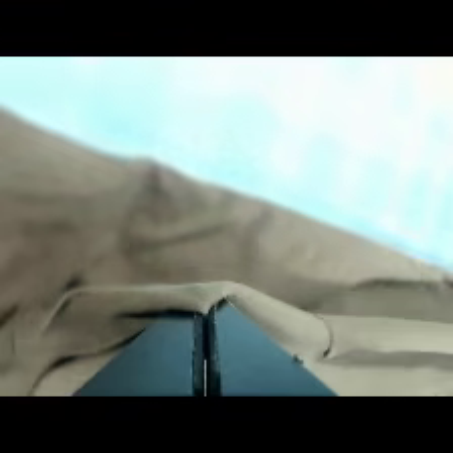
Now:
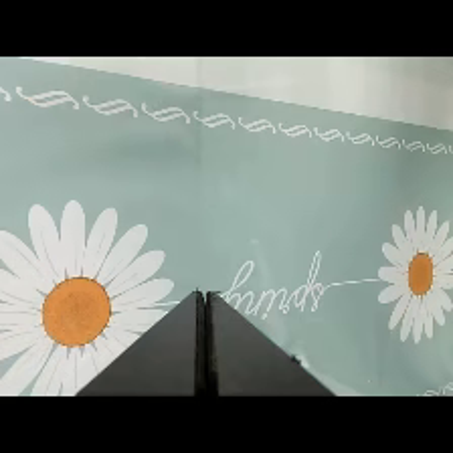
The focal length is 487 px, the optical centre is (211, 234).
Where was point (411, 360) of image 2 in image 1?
out of view
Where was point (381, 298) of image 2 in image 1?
out of view
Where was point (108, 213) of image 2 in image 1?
out of view
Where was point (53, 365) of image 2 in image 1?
out of view
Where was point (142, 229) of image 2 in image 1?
out of view
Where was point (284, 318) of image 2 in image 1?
out of view
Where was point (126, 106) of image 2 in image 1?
out of view
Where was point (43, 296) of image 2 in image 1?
out of view
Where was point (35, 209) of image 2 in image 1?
out of view
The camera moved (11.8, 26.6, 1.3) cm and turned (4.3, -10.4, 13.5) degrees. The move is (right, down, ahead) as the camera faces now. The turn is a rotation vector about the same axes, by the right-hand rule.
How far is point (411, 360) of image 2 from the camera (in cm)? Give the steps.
Match in image 1: out of view, so can't triangulate
Estimated depth ~ 43.1 cm
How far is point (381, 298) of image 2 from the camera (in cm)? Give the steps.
Match in image 1: out of view, so can't triangulate
Estimated depth ~ 40.6 cm
